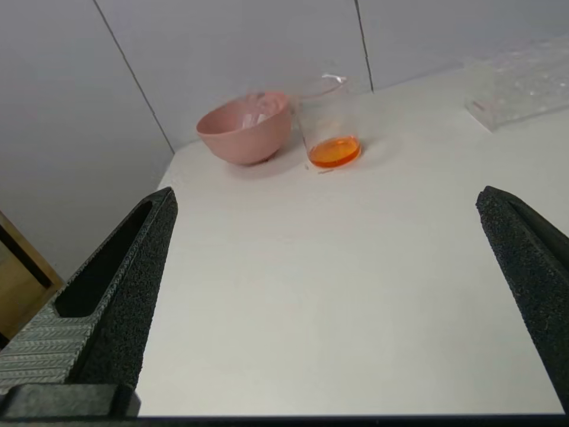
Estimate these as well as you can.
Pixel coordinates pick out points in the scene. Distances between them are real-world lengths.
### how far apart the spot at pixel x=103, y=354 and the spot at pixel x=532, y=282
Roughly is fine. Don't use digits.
ten centimetres

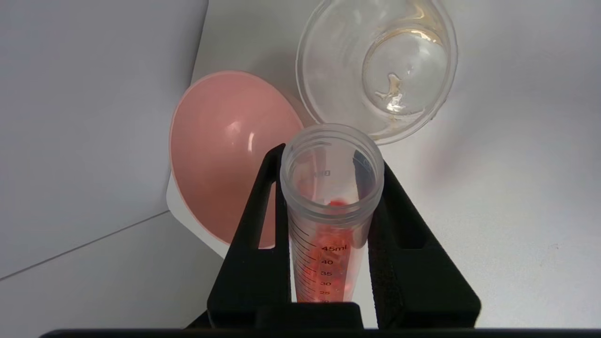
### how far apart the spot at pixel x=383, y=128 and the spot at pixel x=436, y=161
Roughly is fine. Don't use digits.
five centimetres

